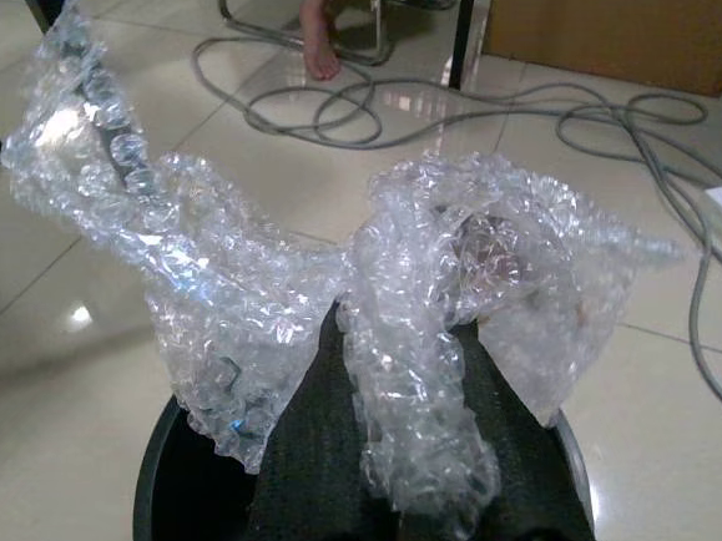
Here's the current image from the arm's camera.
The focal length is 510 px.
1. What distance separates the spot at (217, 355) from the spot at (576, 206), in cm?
9.4 cm
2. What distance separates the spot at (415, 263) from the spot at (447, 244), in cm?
0.9 cm
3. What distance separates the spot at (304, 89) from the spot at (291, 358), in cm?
103.9 cm
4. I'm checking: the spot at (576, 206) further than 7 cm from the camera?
yep
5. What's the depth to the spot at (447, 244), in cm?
9.3 cm
